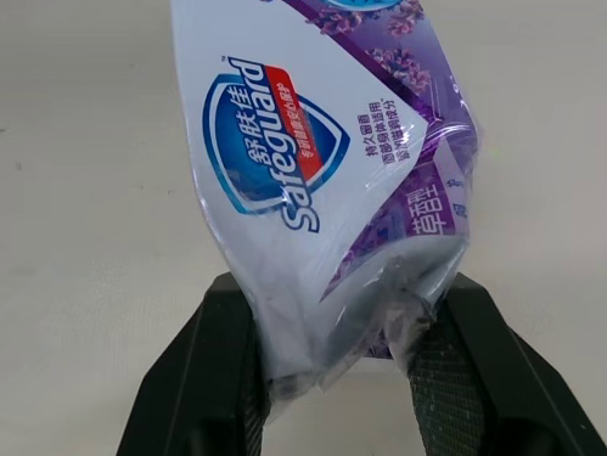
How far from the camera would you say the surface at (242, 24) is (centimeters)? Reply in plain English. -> From where the picture was taken, the surface at (242, 24) is about 9.6 centimetres away.
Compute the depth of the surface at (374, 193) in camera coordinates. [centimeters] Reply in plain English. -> From the viewpoint of this photo, the surface at (374, 193) is 7.9 centimetres away.
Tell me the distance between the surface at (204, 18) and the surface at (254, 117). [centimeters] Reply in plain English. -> The 3D distance between the surface at (204, 18) and the surface at (254, 117) comes to 2.7 centimetres.
